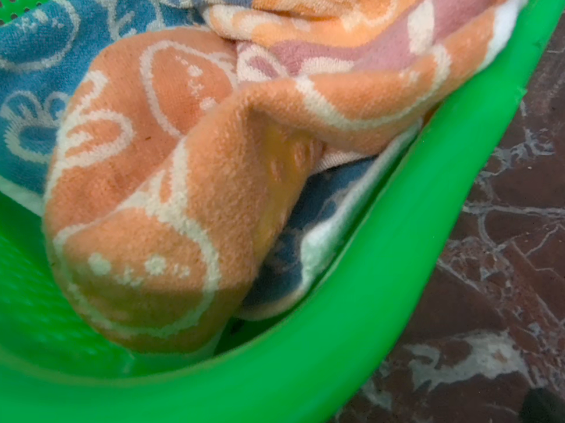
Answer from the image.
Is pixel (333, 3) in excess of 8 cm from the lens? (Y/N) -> Y
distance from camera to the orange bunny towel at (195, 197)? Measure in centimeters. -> 11.8 cm
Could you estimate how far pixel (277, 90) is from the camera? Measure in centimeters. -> 11.5 cm
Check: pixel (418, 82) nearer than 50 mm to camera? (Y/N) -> N
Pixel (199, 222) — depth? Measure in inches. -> 4.7 in
